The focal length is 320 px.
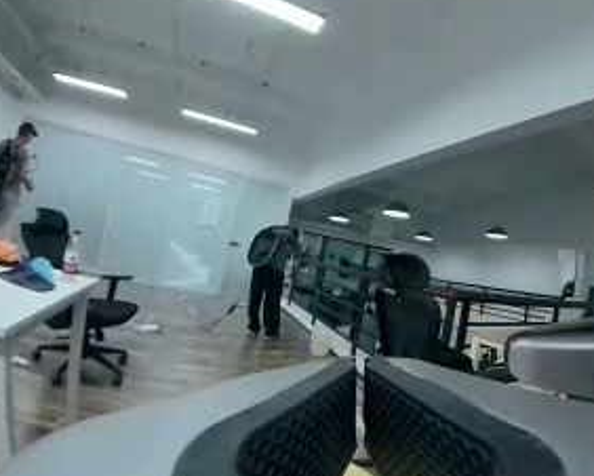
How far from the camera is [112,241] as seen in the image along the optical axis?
5.30 m

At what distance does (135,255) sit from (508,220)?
7.72m

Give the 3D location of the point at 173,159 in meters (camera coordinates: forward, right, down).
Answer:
(5.661, -2.270, -1.393)

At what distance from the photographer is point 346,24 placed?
306.9cm

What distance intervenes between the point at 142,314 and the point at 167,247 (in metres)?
2.07

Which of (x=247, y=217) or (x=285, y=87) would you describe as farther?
(x=247, y=217)

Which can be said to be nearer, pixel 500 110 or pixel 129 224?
pixel 500 110

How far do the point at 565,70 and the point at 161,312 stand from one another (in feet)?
15.22

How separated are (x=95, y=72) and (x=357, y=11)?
15.975 ft

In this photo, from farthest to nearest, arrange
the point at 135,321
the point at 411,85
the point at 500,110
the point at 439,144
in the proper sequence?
the point at 135,321 → the point at 411,85 → the point at 439,144 → the point at 500,110

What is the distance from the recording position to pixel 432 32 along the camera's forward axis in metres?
2.64

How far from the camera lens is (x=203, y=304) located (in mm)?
4964

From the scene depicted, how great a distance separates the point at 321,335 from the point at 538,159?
4.52 meters

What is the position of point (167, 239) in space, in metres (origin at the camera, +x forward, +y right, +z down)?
(5.569, -2.271, 0.041)

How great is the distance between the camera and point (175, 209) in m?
5.64

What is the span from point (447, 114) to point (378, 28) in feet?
4.87

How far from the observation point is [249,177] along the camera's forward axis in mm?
6042

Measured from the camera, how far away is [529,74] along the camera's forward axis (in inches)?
61.92

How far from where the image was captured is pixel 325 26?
3.19 metres

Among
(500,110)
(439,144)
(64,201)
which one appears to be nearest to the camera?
(500,110)

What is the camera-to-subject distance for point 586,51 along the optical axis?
1176mm

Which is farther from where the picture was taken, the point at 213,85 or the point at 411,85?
the point at 213,85

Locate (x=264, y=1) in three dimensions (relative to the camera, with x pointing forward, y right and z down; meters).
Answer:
(2.013, -0.306, -1.734)
